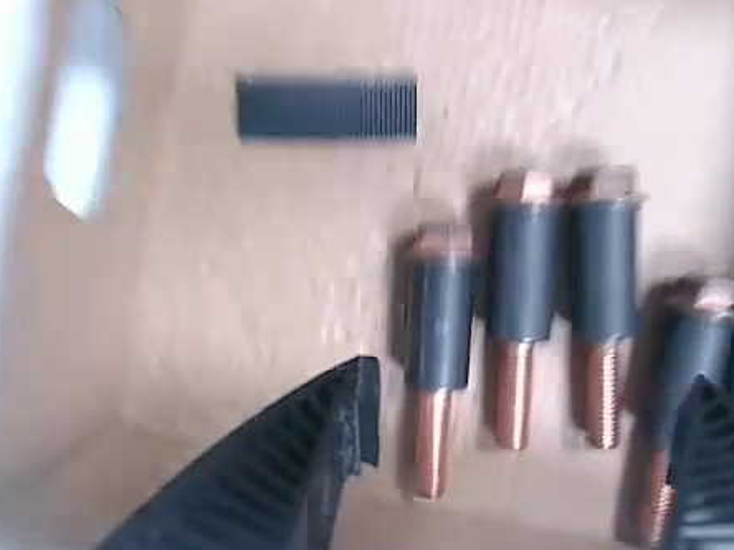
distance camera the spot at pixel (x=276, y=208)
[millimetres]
214 mm
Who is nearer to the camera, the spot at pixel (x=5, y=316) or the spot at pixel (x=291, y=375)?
The spot at pixel (x=5, y=316)
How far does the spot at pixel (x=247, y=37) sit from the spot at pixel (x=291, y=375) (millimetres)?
96 mm
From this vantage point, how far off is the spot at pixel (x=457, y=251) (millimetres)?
195 mm
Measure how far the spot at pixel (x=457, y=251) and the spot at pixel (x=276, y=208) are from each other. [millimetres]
54 mm
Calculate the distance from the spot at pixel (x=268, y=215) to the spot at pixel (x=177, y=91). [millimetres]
43 mm
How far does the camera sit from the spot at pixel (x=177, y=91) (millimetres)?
215 mm
